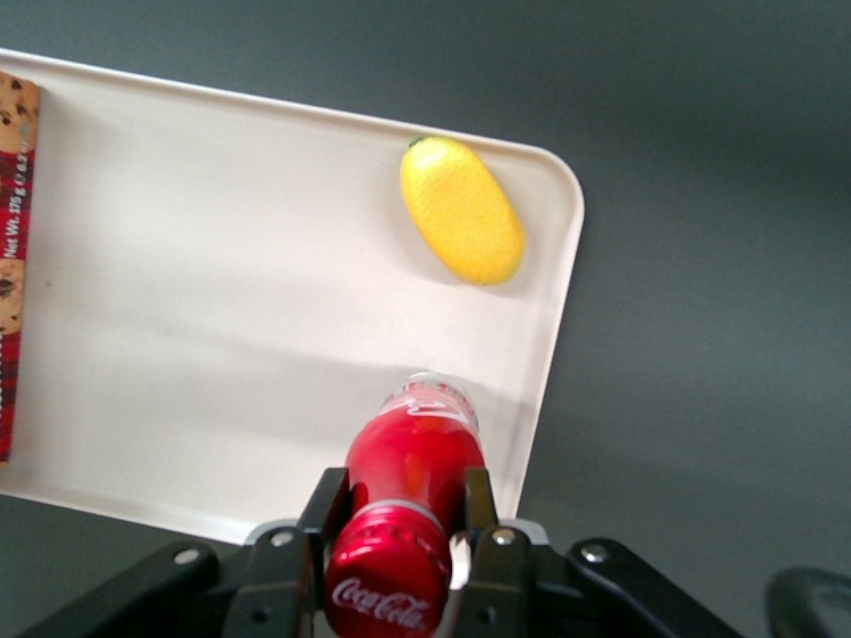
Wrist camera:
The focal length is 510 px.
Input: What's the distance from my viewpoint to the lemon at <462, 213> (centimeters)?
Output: Roughly 25.0 centimeters from the viewpoint.
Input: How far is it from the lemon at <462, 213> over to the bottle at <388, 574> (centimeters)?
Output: 18.0 centimeters
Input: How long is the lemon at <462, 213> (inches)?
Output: Approximately 3.4 inches.
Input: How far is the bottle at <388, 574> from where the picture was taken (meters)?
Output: 0.106 meters.
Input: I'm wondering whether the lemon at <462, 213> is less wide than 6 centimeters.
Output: Yes
